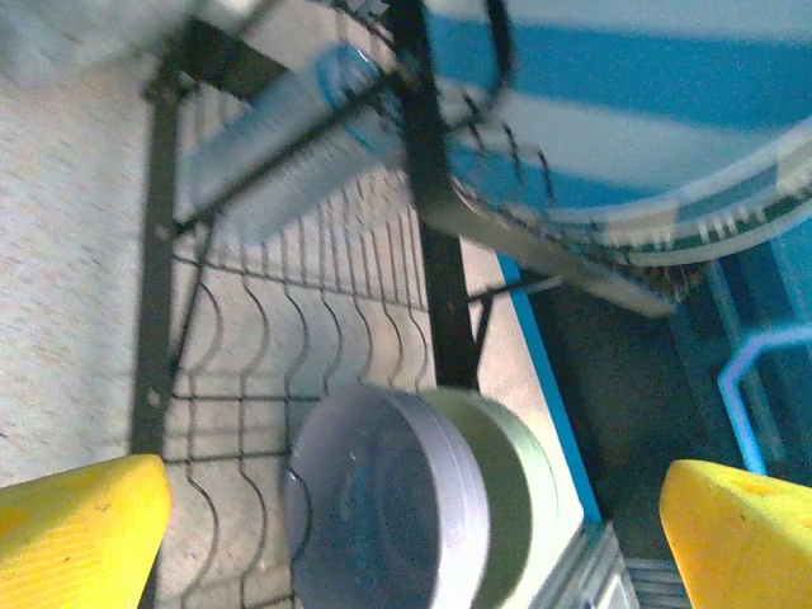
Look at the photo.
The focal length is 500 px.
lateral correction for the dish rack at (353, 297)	Left
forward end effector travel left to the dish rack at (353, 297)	32.8 cm
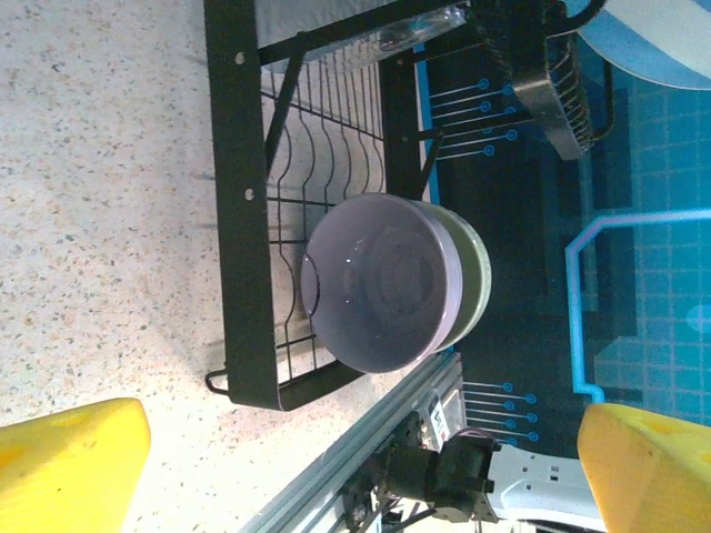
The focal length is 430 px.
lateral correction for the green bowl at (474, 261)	Right
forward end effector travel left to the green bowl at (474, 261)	28.5 cm
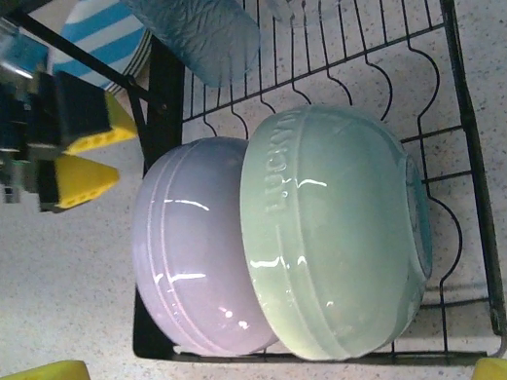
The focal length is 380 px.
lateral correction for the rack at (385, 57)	Right
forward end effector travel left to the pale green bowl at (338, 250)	8.2 cm
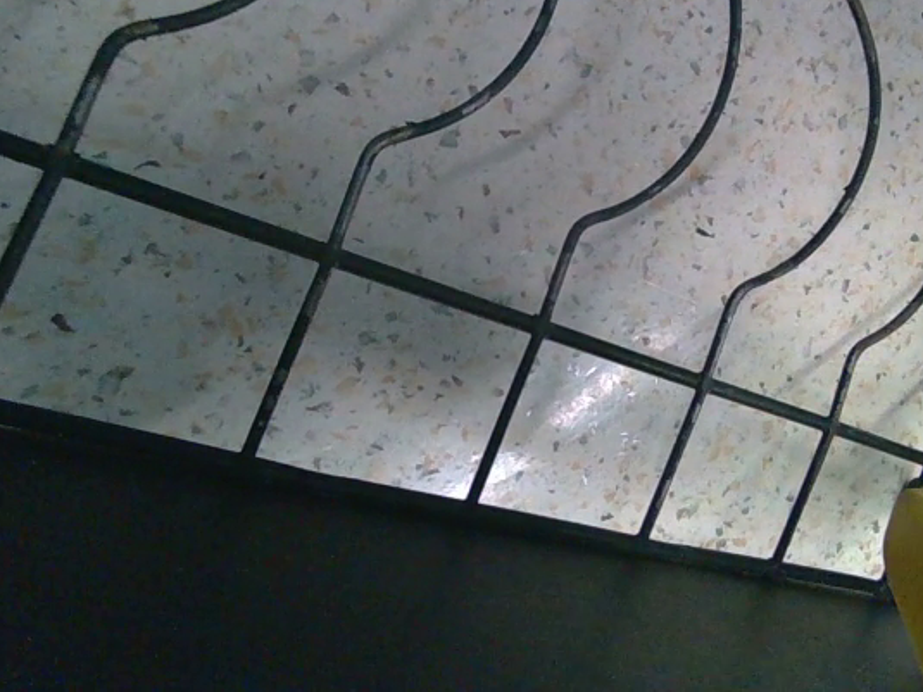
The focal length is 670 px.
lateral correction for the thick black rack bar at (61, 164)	Left
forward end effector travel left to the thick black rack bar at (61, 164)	3.2 cm
